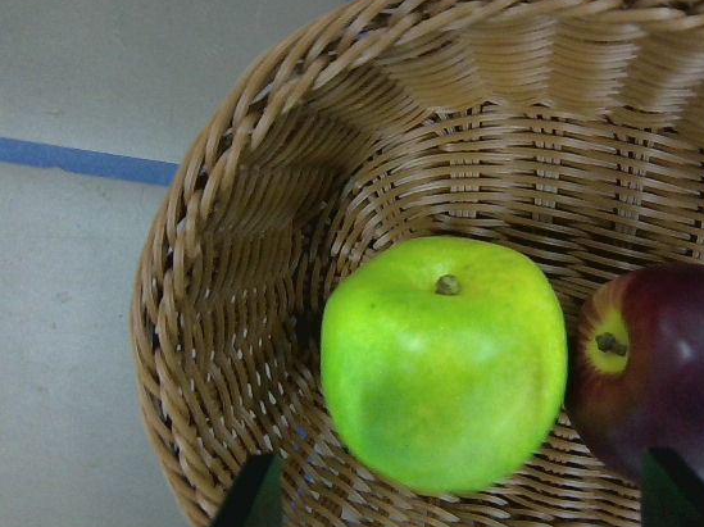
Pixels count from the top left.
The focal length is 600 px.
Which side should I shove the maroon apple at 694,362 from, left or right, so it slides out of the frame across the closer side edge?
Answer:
left
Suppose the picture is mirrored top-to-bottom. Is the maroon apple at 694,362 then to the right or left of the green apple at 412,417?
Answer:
right
